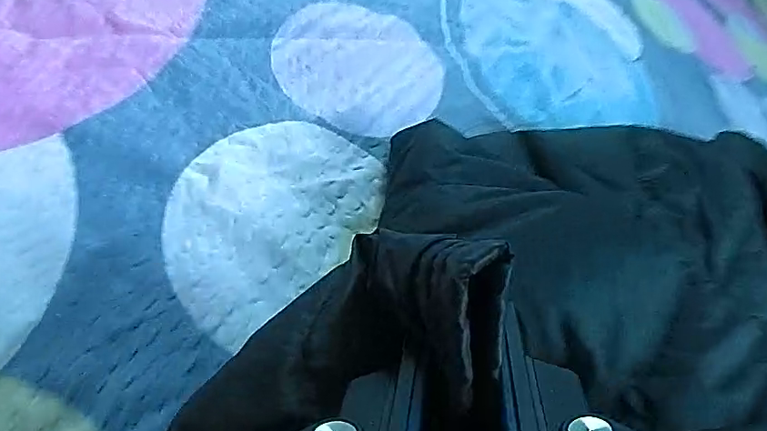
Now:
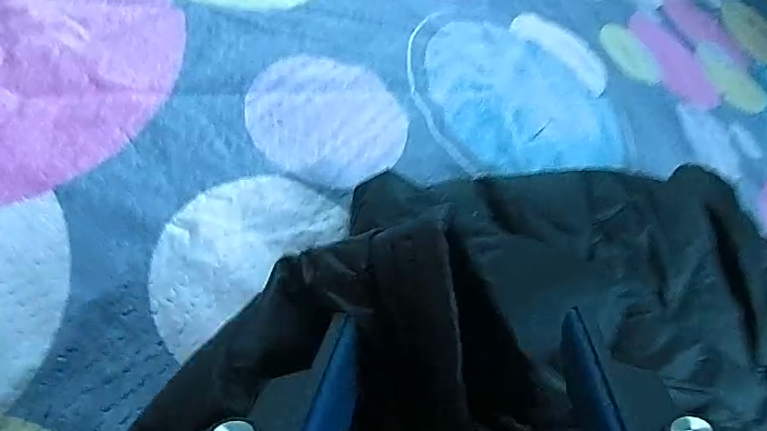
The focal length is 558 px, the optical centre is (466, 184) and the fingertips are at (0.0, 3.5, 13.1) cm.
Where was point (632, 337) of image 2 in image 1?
[693, 308]
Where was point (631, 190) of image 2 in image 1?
[676, 150]
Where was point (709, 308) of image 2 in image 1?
[755, 277]
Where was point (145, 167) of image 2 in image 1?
[162, 110]
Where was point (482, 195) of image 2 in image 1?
[525, 148]
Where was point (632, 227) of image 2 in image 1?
[679, 188]
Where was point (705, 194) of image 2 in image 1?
[747, 159]
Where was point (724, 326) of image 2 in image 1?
out of view
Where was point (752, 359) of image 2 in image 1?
out of view
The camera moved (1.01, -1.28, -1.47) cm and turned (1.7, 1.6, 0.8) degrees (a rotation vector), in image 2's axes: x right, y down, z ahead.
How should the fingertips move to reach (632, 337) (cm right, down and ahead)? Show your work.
Match in image 1: (693, 308)
Lens distortion: too large to triangulate
Depth ≈ 20.8 cm
Right of the camera ≈ 6.6 cm
Down from the camera ≈ 6.1 cm
From the fingertips = (right, down, depth) - fingertips = (6.6, 6.1, 20.8) - (0.0, 3.5, 13.1) = (6.6, 2.6, 7.7) cm
Between the fingers? no
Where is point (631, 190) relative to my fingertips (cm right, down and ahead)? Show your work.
Match in image 1: (676, 150)
Lens distortion: too large to triangulate
Depth ≈ 25.8 cm
Right of the camera ≈ 7.9 cm
Down from the camera ≈ 0.3 cm
From the fingertips = (right, down, depth) - fingertips = (7.9, 0.3, 25.8) - (0.0, 3.5, 13.1) = (7.9, -3.2, 12.7) cm
Between the fingers? no
